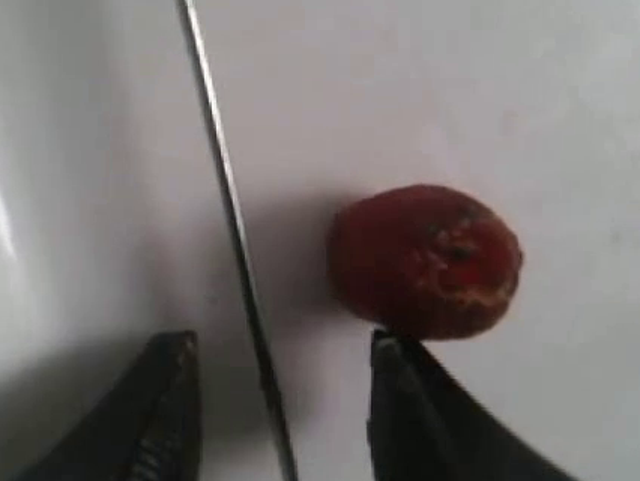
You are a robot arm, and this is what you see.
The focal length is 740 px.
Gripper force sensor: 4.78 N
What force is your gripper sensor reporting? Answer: My gripper force sensor reads 4.78 N.
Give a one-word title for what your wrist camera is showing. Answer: Gripping
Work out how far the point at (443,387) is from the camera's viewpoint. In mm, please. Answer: 98
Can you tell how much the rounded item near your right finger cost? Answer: No, I can't tell its price.
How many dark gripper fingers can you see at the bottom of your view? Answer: I can see two dark gripper fingers.
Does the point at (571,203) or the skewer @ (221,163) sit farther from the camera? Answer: point at (571,203)
